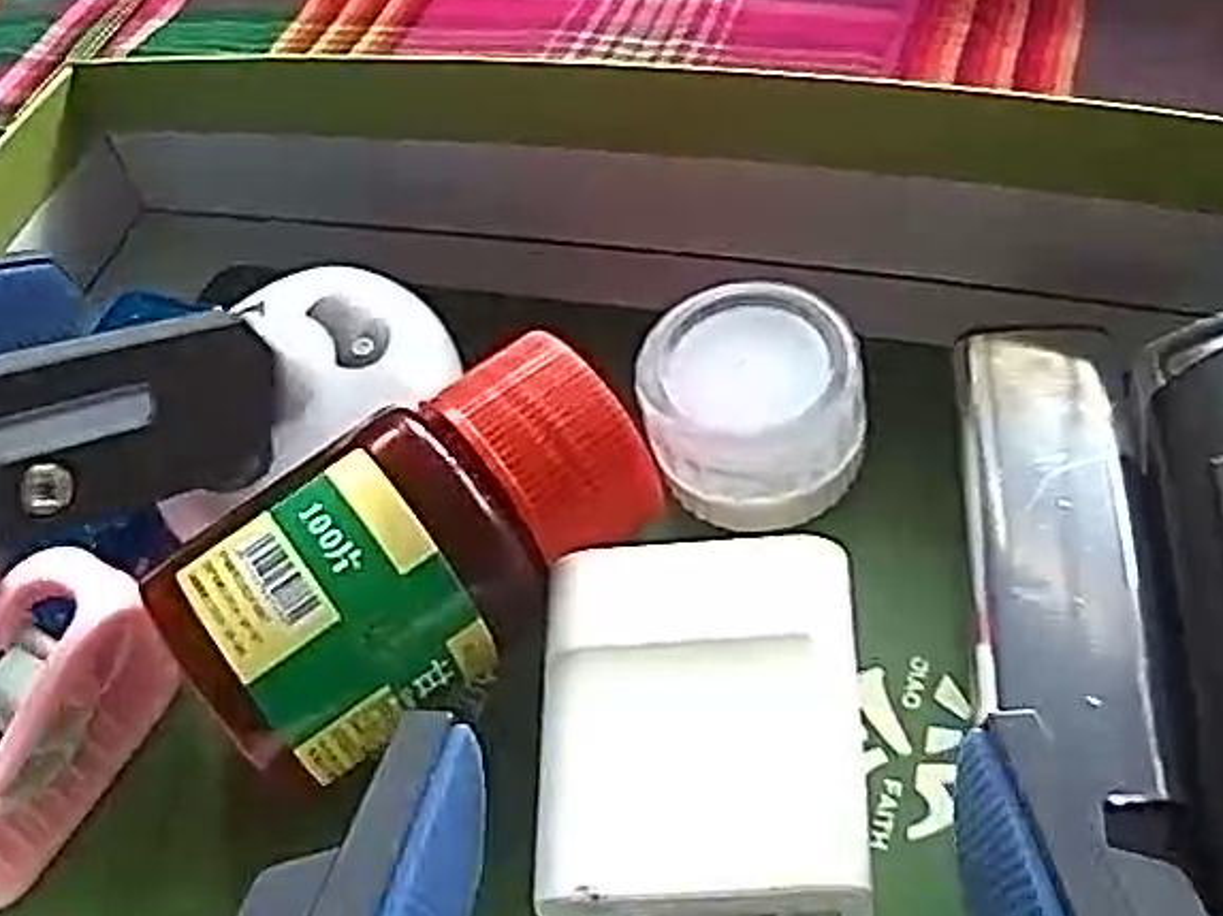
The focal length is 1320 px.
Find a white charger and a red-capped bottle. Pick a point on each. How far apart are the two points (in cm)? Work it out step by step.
White charger: at (696, 735), depth ≈ 12.8 cm
Red-capped bottle: at (376, 581), depth ≈ 13.4 cm
Difference across the image ≈ 3.6 cm
Depth difference = 13.4 − 12.8 = 0.6 cm
Distance = √(difference across the image² + depth difference²) = √(3.6² + 0.6²) = 3.6 cm
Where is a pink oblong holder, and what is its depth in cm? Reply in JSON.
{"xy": [103, 686], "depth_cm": 14.6}
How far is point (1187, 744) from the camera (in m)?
0.128
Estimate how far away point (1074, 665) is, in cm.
13.8
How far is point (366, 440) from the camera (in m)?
0.143
